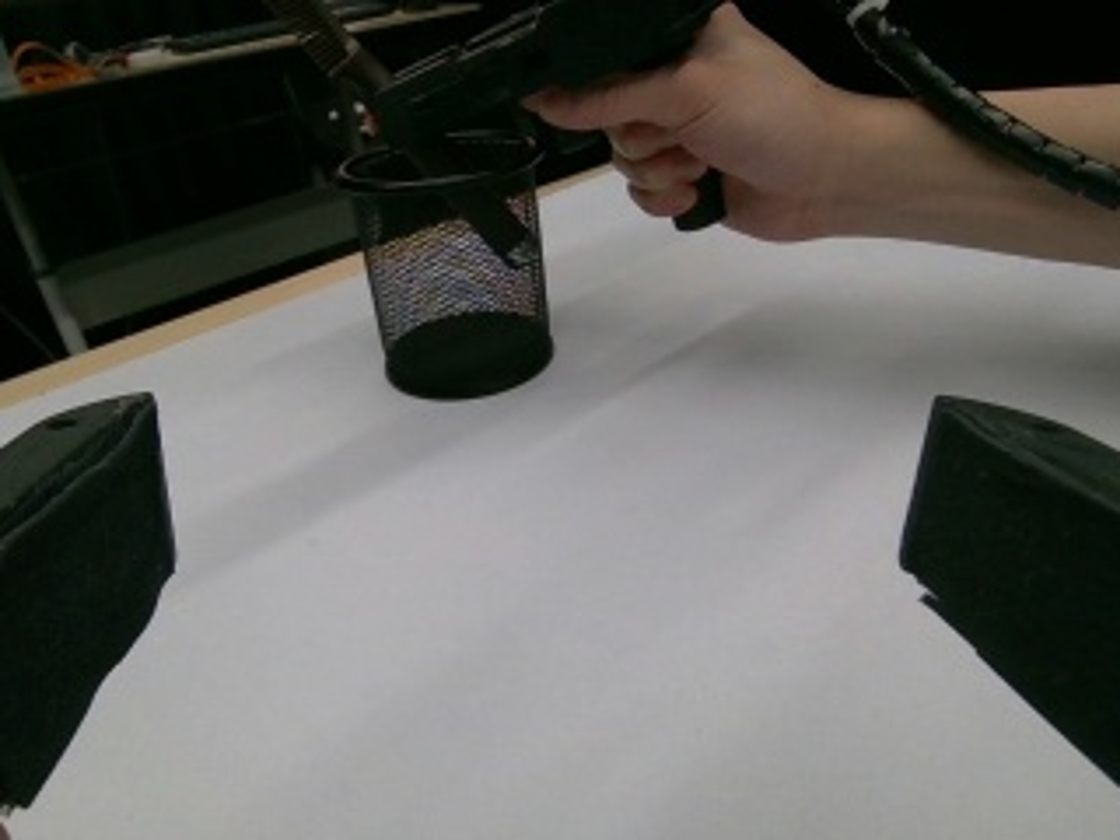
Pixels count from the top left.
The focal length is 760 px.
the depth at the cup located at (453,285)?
Along the camera's viewing axis, the cup located at (453,285) is 32.3 cm out.
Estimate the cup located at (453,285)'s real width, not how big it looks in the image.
A gripper closing on the cup located at (453,285) needs an opening of about 7.5 cm.
